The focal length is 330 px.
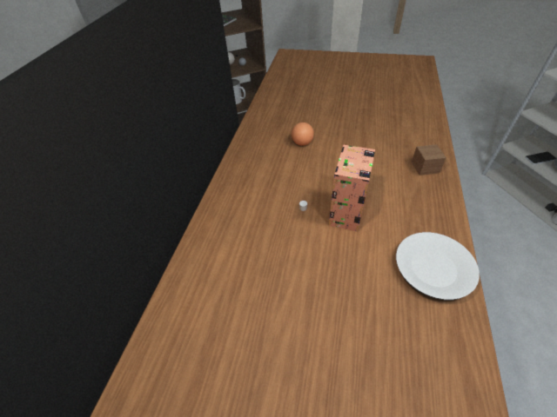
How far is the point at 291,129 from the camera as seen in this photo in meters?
1.036

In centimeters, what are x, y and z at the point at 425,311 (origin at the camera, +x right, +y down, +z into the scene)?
(28.0, 19.7, 62.2)

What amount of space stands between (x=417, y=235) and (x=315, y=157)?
36.2 centimetres

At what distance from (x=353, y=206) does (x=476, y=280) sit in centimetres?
27.5

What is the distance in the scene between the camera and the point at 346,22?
6.490ft

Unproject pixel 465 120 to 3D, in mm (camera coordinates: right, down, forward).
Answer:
(1396, -661, 2436)

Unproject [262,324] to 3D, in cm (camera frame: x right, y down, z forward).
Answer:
(-3.1, 22.1, 61.9)

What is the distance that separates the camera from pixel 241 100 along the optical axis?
194.2 centimetres

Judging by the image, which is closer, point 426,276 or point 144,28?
point 426,276

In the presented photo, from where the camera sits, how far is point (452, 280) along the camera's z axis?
658 mm

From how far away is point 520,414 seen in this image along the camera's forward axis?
1202 mm

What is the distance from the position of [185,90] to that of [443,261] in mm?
1006

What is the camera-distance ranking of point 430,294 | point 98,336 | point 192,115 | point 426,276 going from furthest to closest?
1. point 192,115
2. point 98,336
3. point 426,276
4. point 430,294

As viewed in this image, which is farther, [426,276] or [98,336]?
[98,336]

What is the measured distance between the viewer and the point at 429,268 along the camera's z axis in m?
0.678

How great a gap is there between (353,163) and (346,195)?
6.8cm

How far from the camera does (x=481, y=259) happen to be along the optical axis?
1644 millimetres

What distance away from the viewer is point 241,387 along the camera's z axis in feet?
1.799

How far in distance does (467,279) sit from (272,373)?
1.379 feet

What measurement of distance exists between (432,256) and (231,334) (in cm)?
44.8

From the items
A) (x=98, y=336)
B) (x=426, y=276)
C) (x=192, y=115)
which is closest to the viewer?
(x=426, y=276)

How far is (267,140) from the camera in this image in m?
1.002

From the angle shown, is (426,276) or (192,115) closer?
(426,276)
